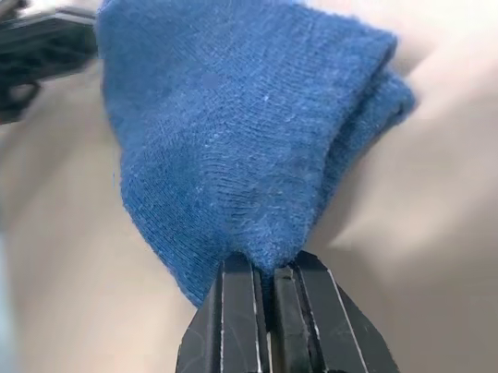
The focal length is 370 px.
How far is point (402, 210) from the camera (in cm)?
9.5
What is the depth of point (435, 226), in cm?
9.0
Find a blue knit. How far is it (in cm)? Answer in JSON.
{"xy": [244, 103], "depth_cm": 10.8}
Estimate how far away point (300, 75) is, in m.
0.10
